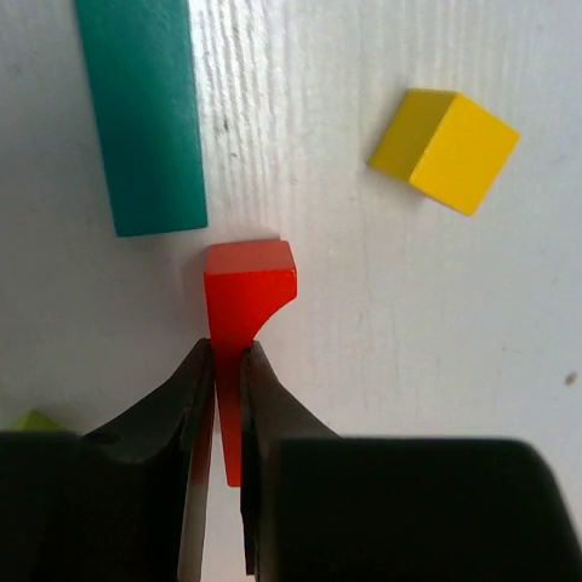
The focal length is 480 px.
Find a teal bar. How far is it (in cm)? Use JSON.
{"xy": [143, 115], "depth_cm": 11.5}
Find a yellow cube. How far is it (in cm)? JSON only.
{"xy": [446, 146], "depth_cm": 12.4}
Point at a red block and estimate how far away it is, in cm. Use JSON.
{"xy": [250, 285], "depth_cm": 12.8}
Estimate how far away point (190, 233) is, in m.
0.143
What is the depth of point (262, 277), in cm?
12.7
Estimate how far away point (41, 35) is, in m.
0.114
